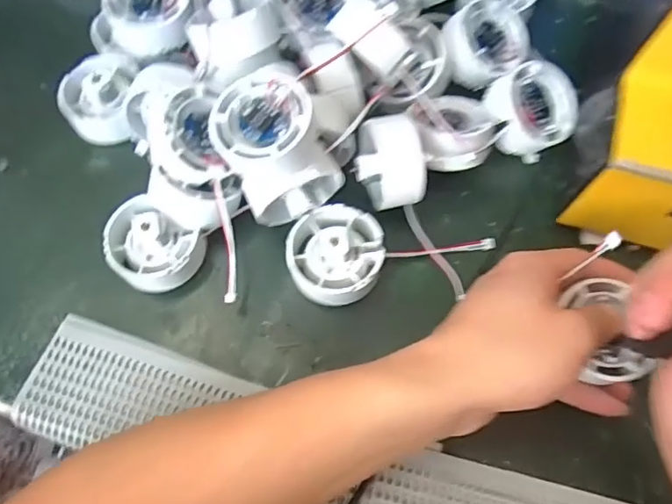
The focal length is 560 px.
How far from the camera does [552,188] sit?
0.37 metres

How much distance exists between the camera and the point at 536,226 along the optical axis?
0.35 metres

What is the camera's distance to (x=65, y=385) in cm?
31.0

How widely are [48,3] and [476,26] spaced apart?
0.34 meters

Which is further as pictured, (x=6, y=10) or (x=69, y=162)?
(x=6, y=10)

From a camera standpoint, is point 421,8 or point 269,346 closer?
point 269,346

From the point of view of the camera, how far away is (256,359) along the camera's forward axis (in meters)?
0.32

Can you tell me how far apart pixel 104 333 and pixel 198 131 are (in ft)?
0.43

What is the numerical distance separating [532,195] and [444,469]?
18.2 centimetres

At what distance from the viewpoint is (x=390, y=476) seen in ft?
0.95

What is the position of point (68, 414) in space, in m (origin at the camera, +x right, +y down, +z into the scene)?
(-0.146, 0.089, 0.304)

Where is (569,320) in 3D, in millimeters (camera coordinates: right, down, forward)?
(102, 30, 243)

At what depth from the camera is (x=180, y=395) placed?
31.0 centimetres

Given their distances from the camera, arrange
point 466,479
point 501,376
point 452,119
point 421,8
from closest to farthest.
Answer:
point 501,376
point 466,479
point 452,119
point 421,8

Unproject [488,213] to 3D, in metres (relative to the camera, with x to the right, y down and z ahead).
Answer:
(0.098, -0.024, 0.356)

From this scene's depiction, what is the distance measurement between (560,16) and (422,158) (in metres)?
0.20

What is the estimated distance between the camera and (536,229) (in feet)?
1.16

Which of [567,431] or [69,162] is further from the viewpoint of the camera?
[69,162]

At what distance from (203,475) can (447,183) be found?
226 millimetres

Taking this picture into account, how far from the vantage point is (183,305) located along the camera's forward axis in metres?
0.34

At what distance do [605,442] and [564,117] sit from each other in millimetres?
199

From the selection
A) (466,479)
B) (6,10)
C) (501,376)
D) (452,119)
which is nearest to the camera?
(501,376)

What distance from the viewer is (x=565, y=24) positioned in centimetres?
41.6
